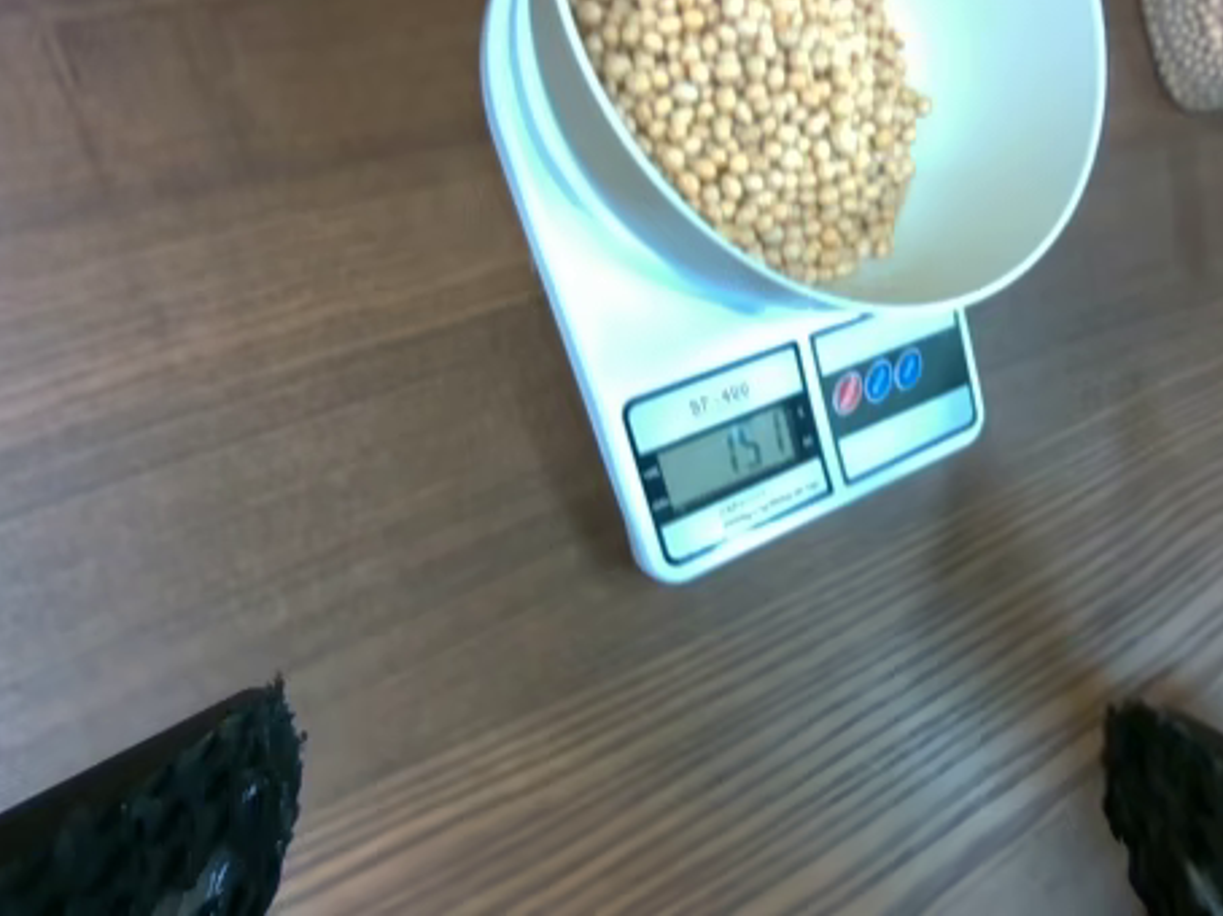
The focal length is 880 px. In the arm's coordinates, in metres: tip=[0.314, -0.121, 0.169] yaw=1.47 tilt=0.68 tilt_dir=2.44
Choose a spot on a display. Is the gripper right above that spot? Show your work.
Display: pixel (742, 448)
Going straight down, the gripper lands at: (459, 593)
Offset right in the image ≈ 0.087 m
Offset up in the image ≈ 0.046 m
Image right, in the arm's axes = (cos(yaw), sin(yaw)) = (cos(1.47), sin(1.47)) = (0.101, 0.995)
Image up, in the arm's axes = (-sin(yaw), cos(yaw)) = (-0.995, 0.101)
Move = offset right · image right + offset up · image up = 0.087 · (0.101, 0.995) + 0.046 · (-0.995, 0.101) = (-0.037, 0.091) m
New position = tip + move = (0.314, -0.121) + (-0.037, 0.091) = (0.277, -0.030) m
Distance to move = √((-0.037)² + 0.091²) = 0.098 m
Lined up (within 0.02 m)? 0.098 ≥ 0.02, so no
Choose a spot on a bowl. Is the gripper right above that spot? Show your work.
Bowl: pixel (995, 9)
Going straight down, the gripper lands at: (459, 593)
Offset right in the image ≈ 0.143 m
Offset up in the image ≈ 0.182 m
Image right, in the arm's axes = (cos(yaw), sin(yaw)) = (cos(1.47), sin(1.47)) = (0.101, 0.995)
Image up, in the arm's axes = (-sin(yaw), cos(yaw)) = (-0.995, 0.101)
Move = offset right · image right + offset up · image up = 0.143 · (0.101, 0.995) + 0.182 · (-0.995, 0.101) = (-0.167, 0.161) m
New position = tip + move = (0.314, -0.121) + (-0.167, 0.161) = (0.147, 0.040) m
Distance to move = √((-0.167)² + 0.161²) = 0.232 m
Lined up (within 0.02 m)? 0.232 ≥ 0.02, so no
